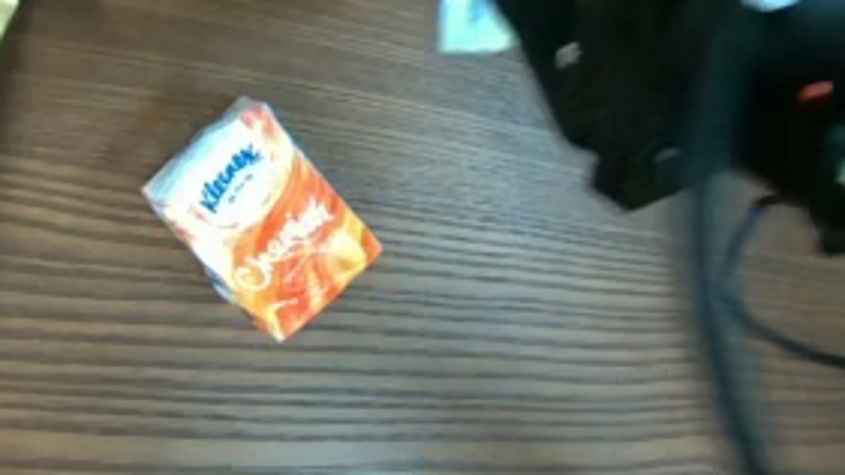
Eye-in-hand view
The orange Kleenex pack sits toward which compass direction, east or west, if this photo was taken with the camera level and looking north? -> west
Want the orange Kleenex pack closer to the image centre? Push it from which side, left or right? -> left
